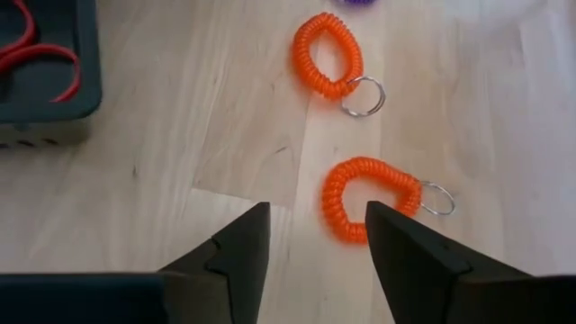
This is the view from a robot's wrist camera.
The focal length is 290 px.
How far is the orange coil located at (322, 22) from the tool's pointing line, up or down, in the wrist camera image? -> up 7.3 centimetres
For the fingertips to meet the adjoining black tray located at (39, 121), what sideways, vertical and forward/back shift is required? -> left 7.0 centimetres, up 4.1 centimetres, back 2.9 centimetres
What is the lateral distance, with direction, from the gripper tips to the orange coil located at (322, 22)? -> right 0.9 centimetres
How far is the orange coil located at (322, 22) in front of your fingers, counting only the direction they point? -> 9.4 centimetres
